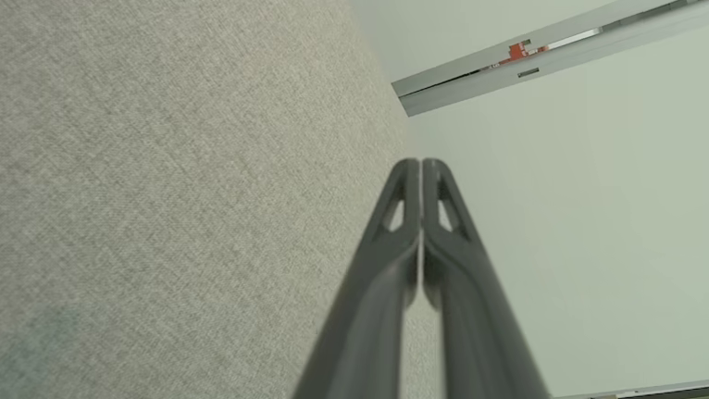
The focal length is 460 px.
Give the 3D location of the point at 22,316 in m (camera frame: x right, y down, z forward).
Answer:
(-0.097, 0.034, 0.144)

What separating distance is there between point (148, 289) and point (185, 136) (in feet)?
0.215

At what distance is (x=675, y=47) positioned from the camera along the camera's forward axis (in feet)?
2.010

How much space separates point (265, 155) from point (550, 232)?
2.610ft

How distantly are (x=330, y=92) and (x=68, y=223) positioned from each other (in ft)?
0.652

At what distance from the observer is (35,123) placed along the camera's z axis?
15.4 cm

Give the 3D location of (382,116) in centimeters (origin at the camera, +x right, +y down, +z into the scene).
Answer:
(2.6, -7.5, 39.5)

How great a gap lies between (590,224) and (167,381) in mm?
867

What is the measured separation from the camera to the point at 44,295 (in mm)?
150

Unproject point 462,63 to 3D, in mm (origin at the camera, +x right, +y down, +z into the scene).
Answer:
(181, -228, 718)

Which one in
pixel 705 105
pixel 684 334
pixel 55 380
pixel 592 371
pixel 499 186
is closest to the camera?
pixel 55 380

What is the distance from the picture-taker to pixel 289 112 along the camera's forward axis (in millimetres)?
270

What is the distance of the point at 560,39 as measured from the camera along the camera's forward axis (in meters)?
0.650

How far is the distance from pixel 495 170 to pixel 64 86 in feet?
2.518

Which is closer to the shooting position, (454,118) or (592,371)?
(454,118)

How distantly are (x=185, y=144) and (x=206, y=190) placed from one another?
0.022 meters

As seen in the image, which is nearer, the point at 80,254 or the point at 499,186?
the point at 80,254

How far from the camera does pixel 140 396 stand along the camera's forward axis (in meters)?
0.170

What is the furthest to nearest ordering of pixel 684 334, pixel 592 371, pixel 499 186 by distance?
1. pixel 592 371
2. pixel 684 334
3. pixel 499 186

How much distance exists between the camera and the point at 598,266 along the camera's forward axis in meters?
0.919

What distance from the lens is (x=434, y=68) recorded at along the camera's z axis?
2.412 feet

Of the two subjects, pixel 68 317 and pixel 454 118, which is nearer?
pixel 68 317

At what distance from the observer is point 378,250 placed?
79 millimetres
